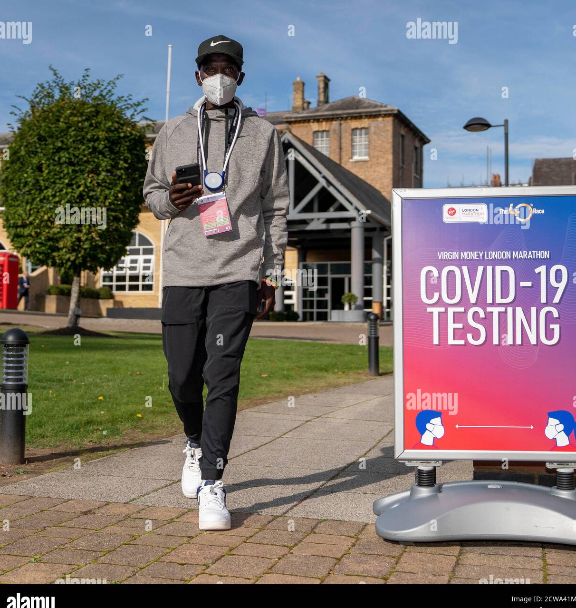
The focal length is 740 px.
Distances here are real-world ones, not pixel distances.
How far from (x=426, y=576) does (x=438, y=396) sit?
2.82 ft

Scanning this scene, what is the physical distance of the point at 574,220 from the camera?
3.30m

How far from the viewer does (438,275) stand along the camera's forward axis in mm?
3359

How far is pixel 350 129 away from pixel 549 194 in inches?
1627

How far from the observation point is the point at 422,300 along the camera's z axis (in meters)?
3.37

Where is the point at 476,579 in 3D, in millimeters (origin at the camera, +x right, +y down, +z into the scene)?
(701, 1024, 2765)

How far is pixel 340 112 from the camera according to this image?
42.9m

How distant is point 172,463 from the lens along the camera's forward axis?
15.9 ft

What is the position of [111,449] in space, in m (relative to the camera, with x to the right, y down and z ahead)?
(-1.28, 1.05, 5.41)

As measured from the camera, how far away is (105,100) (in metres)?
17.6

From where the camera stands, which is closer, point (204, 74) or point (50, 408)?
point (204, 74)

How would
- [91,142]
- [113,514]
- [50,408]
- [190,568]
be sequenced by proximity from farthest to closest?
[91,142], [50,408], [113,514], [190,568]

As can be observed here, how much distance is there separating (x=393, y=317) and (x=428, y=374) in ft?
1.04

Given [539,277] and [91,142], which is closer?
[539,277]

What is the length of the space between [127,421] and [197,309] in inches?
128

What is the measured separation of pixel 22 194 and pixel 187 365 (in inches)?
591

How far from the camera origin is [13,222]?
17.1 m

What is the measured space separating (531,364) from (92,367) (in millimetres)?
7809

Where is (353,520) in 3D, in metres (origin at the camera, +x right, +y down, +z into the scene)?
(0.32, 1.05, 3.62)

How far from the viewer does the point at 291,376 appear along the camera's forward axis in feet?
35.0

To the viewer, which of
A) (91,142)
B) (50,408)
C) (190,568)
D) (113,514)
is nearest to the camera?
(190,568)

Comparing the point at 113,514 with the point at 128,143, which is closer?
the point at 113,514

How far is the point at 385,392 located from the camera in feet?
29.8
